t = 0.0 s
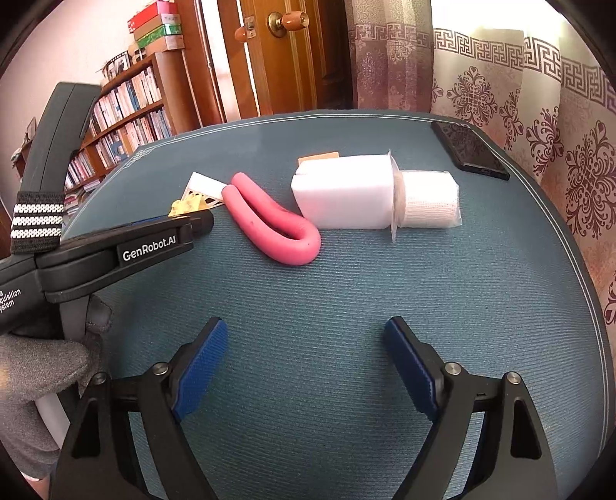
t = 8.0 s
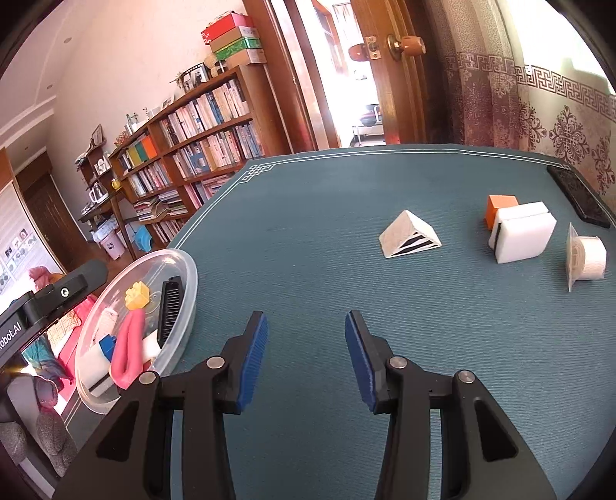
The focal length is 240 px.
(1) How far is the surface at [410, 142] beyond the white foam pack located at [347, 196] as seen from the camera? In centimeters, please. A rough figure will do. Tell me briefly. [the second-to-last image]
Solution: It's 12 centimeters farther away.
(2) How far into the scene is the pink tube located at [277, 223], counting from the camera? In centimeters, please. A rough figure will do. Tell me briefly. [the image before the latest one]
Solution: I'd say 16 centimeters.
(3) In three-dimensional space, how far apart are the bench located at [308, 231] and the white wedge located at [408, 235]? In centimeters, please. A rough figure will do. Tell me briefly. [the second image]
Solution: About 12 centimeters.
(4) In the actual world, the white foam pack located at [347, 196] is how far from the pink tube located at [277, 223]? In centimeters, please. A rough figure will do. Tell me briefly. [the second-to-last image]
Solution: Just about 5 centimeters.
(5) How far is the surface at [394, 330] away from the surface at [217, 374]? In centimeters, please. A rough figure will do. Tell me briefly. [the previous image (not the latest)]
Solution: Looks like 10 centimeters.
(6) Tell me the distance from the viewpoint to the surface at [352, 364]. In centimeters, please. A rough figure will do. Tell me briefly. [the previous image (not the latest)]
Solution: That's 11 centimeters.
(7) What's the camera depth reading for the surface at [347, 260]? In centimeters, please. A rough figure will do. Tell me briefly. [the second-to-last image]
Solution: The camera is 15 centimeters from the surface at [347, 260].
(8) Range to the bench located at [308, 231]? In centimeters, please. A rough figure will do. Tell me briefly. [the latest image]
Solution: It's roughly 27 centimeters from the lens.
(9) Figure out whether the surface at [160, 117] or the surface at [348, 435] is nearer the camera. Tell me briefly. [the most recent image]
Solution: I'd say the surface at [348, 435].
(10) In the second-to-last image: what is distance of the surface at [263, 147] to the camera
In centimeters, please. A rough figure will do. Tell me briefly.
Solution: It's 29 centimeters away.
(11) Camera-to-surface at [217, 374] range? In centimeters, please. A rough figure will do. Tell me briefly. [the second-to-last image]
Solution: 11 centimeters from the camera.
